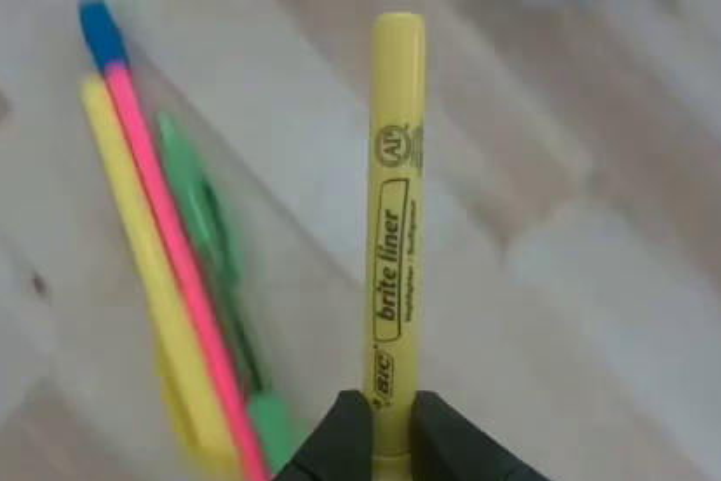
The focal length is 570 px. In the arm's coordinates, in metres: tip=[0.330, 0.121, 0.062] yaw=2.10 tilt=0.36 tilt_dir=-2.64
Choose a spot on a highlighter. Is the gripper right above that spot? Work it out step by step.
Highlighter: at (394, 208)
Where the gripper would land: (358, 371)
Error right in the picture ≈ 0.001 m
Error up in the picture ≈ 0.037 m
Picture right, in the arm's axes = (cos(yaw), sin(yaw)) = (cos(2.10), sin(2.10)) = (-0.505, 0.863)
Picture up, in the arm's axes = (-sin(yaw), cos(yaw)) = (-0.863, -0.505)
Move = error right · picture right + error up · picture up = 0.001 · (-0.505, 0.863) + 0.037 · (-0.863, -0.505) = (-0.032, -0.018) m
Goal = tip + move = (0.330, 0.121) + (-0.032, -0.018) = (0.298, 0.103) m
Distance to move = √((-0.032)² + (-0.018)²) = 0.037 m
Lined up (within 0.02 m)? 0.037 ≥ 0.02, so no
